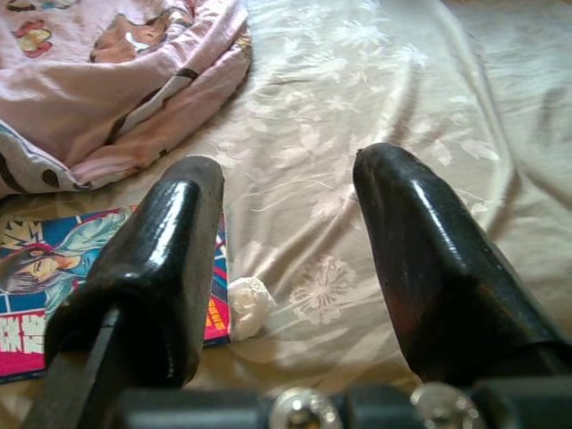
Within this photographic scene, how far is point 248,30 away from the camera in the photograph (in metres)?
0.561

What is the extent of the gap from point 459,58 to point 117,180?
49.6cm

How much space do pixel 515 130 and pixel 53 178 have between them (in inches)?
20.15

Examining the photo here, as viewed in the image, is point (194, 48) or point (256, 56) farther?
point (256, 56)

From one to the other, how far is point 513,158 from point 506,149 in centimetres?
1.5

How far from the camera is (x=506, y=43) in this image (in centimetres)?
53.8

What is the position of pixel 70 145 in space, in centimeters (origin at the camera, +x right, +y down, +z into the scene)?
(-23.1, -7.1, 37.9)

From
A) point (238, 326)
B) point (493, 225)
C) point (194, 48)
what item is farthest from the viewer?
point (194, 48)

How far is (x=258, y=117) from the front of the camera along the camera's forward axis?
17.97 inches

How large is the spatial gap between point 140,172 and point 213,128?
10.5 centimetres

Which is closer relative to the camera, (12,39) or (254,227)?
(254,227)

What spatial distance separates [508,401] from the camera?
0.162 feet

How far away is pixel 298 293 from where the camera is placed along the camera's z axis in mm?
307

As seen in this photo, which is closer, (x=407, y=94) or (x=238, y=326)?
(x=238, y=326)

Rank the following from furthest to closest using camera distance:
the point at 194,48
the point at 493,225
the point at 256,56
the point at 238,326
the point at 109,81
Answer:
1. the point at 256,56
2. the point at 194,48
3. the point at 109,81
4. the point at 493,225
5. the point at 238,326

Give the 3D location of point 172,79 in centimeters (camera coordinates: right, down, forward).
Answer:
(-13.3, -15.6, 41.9)

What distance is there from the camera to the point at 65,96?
0.372m

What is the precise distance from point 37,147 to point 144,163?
0.102 m

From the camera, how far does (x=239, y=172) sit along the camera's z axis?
0.399 metres

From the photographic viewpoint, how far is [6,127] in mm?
328

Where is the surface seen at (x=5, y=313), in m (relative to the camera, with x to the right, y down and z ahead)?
(-0.230, 0.084, 0.291)

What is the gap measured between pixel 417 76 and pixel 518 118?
0.464ft

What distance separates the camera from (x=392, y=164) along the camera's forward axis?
0.259 ft
